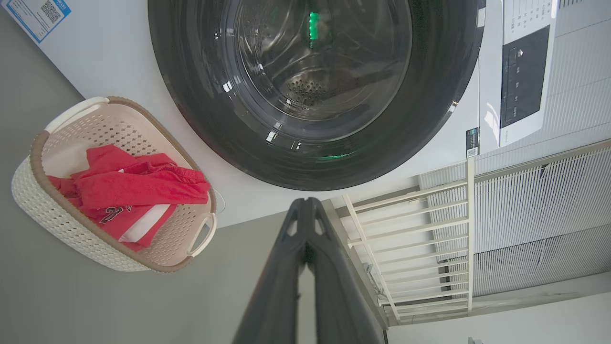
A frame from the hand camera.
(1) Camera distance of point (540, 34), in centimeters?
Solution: About 32.3cm from the camera.
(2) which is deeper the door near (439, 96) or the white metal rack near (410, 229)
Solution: I'd go with the white metal rack.
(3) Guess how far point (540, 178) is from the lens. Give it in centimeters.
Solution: Estimated at 136.9cm.
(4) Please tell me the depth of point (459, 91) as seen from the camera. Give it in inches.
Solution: Roughly 13.2in.
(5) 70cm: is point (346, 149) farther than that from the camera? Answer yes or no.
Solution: No.
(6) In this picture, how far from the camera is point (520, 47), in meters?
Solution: That's 0.333m.
